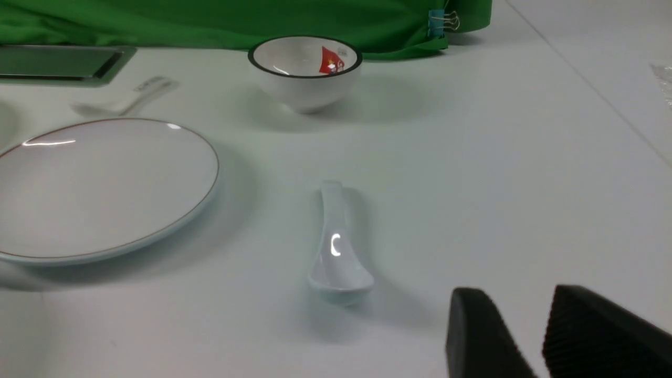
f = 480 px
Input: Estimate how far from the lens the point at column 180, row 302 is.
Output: 0.290 metres from the camera.
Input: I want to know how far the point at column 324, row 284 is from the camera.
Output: That's 0.305 metres.
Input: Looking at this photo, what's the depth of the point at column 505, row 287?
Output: Its depth is about 0.312 metres.
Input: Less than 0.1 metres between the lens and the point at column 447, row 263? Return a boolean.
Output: false
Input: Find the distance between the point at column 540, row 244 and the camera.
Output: I'd say 0.347 metres.
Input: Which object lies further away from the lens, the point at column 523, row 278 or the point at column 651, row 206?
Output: That would be the point at column 651, row 206.
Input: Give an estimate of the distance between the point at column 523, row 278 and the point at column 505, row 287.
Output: I get 0.017 metres.
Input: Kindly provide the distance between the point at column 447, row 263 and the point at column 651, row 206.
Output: Somewhere around 0.195 metres.
